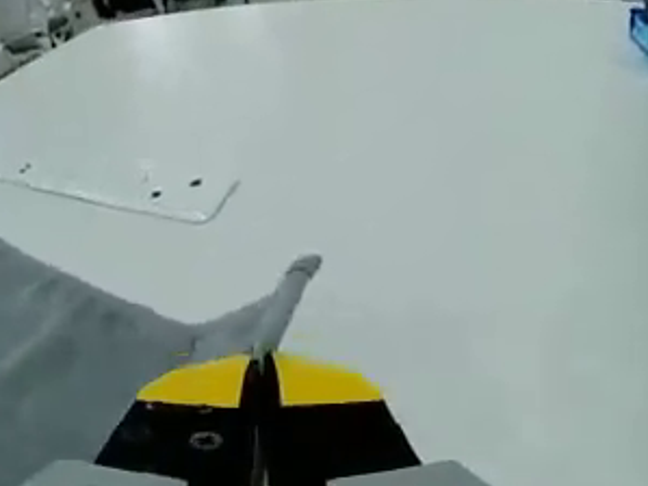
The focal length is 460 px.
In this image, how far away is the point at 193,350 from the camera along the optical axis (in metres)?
0.23

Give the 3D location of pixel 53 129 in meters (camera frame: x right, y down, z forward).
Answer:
(-0.338, -0.133, 0.490)

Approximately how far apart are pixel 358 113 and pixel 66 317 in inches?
11.77

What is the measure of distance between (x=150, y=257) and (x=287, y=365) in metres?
0.22

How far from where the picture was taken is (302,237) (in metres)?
0.30

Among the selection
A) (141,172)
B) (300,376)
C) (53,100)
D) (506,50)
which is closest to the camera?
(300,376)

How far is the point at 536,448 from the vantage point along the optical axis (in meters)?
0.17

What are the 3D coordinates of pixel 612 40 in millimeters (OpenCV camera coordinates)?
(390, -233, 471)

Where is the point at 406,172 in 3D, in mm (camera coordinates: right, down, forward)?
(61, -50, 333)

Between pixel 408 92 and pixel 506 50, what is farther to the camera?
pixel 506 50

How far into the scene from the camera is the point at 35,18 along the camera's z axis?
2580mm

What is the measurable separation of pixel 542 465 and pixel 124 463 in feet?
0.57

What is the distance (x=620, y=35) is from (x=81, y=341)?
2.234 feet

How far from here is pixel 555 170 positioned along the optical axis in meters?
0.31

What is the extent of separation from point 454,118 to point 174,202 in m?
0.25

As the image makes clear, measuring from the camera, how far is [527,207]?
287mm

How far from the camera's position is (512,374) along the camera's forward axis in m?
0.20

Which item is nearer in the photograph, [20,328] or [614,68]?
[20,328]

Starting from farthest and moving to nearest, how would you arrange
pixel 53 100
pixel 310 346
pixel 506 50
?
1. pixel 53 100
2. pixel 506 50
3. pixel 310 346

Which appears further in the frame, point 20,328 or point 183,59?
point 183,59

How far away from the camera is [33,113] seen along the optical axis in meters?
0.54

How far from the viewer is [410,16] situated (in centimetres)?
61.6

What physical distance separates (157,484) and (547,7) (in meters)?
0.76
